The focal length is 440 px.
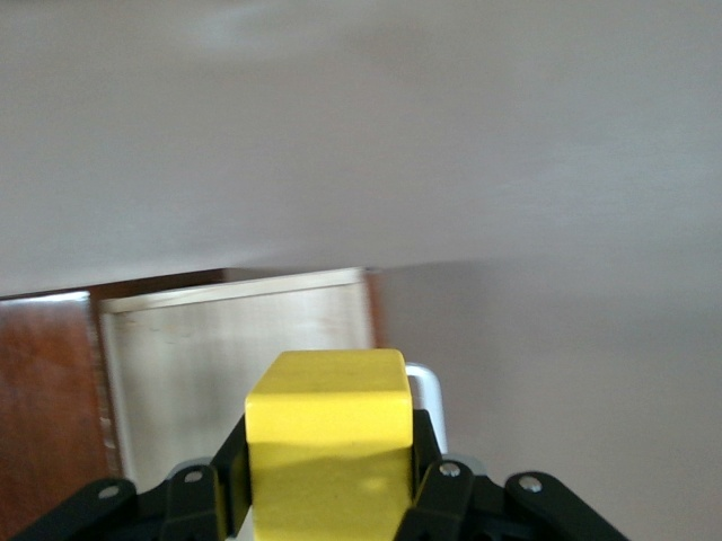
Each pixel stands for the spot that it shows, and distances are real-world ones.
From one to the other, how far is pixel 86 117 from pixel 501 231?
47.6cm

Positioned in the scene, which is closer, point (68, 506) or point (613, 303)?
point (68, 506)

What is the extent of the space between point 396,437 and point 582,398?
1.269ft

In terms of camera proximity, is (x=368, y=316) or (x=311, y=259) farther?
(x=311, y=259)

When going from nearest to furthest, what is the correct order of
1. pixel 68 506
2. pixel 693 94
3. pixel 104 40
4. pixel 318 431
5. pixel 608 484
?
pixel 68 506 < pixel 318 431 < pixel 693 94 < pixel 608 484 < pixel 104 40

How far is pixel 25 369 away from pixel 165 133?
29.1 centimetres

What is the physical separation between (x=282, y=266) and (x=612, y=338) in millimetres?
349

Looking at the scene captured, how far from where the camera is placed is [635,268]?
43.1cm

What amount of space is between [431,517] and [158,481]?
330mm

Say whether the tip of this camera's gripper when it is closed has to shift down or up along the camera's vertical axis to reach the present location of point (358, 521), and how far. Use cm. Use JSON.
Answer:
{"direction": "down", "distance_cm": 1.9}

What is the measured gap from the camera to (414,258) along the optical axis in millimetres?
458

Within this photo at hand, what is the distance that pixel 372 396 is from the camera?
5.42 inches

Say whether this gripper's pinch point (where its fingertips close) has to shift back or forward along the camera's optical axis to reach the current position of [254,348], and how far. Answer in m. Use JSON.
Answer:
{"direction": "forward", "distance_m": 0.193}

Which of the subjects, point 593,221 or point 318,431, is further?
point 593,221

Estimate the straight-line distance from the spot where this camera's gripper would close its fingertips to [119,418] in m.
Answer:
0.22

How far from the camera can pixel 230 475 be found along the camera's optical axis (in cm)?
11.9

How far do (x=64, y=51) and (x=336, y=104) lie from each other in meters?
0.32

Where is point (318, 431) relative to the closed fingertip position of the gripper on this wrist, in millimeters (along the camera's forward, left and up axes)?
(-28, 3, 10)

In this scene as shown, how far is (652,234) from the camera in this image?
0.43 meters

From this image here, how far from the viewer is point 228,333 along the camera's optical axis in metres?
0.35

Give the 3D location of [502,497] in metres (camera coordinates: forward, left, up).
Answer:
(0.109, -0.035, -0.057)

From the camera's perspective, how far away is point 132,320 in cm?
33.5

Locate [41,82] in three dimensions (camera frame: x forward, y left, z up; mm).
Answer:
(494, 369, 217)

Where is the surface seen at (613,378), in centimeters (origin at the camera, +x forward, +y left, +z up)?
(44.1, -25.4, -10.8)

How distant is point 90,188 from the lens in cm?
49.6

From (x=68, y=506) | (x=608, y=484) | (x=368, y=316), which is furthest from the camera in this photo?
(x=608, y=484)

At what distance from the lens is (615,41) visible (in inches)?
16.50
